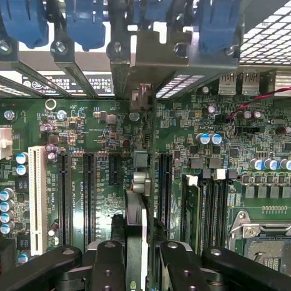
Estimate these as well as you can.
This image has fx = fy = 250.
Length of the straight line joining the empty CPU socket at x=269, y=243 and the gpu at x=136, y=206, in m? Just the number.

0.142

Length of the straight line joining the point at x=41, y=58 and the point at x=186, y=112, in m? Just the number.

0.135

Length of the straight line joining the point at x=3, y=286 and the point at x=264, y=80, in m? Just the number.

0.203

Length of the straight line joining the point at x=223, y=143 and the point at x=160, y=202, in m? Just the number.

0.071

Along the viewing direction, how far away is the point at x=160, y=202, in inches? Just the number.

8.1

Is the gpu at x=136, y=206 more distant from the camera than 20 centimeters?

no

